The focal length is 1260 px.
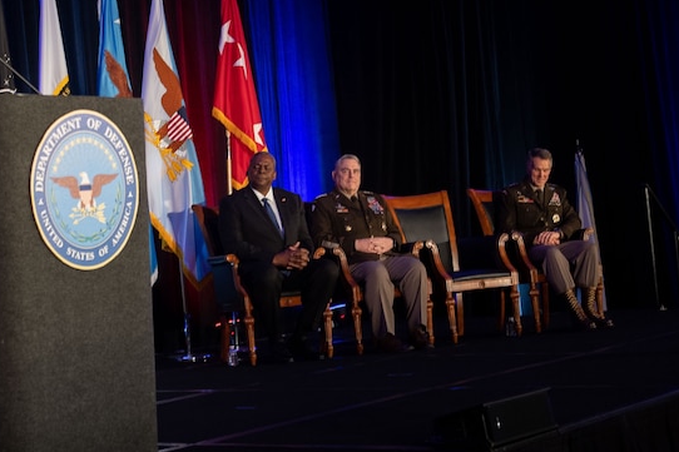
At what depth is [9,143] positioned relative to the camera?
2030mm

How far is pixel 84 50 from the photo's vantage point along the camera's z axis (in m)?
6.62

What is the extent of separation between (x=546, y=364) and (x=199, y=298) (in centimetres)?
269

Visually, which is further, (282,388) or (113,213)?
(282,388)

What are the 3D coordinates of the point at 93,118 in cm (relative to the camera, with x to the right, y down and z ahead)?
(-43, -19, 219)

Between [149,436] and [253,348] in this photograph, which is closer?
[149,436]

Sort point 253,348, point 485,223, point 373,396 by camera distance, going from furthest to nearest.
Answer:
point 485,223, point 253,348, point 373,396

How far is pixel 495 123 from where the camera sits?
31.6ft

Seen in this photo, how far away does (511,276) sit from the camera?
22.2 ft

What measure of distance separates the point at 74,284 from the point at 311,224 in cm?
455

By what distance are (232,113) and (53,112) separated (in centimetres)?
514

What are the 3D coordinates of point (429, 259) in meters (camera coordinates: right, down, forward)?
(0.48, 0.18, 6.86)

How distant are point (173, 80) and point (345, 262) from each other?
4.85 feet

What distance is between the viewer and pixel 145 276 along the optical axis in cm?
233

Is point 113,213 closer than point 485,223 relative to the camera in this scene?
Yes

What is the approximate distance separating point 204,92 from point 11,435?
5.55 meters

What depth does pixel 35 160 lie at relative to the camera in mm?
2063

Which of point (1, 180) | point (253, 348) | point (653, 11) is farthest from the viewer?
point (653, 11)

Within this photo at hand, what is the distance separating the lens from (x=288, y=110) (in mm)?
8016

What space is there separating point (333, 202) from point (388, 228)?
0.37 metres

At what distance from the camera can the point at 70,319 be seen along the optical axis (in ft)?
7.03

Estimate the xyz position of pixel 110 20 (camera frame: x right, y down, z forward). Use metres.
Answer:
(-1.22, -1.10, 6.64)

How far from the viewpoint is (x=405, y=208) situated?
7257 millimetres
